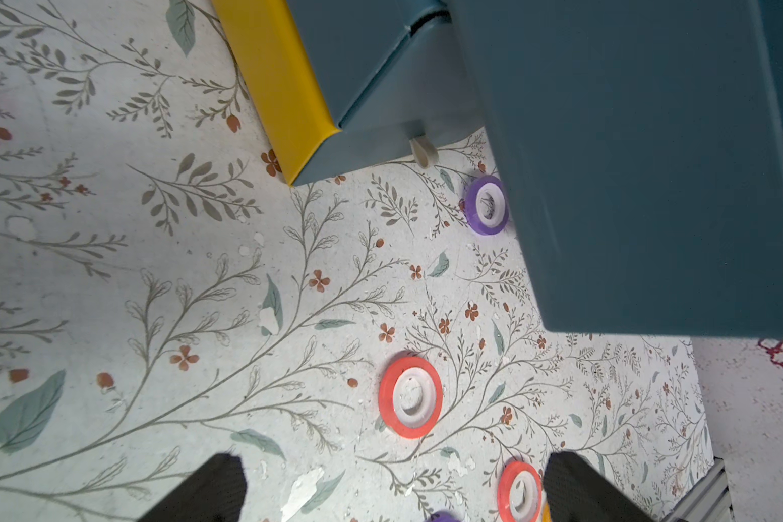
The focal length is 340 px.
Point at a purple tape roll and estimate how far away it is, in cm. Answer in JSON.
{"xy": [485, 202], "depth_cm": 33.1}
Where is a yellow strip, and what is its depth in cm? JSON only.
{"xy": [250, 2], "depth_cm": 17.4}
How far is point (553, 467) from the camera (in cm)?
9.2
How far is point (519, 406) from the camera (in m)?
0.319
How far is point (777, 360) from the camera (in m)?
0.561
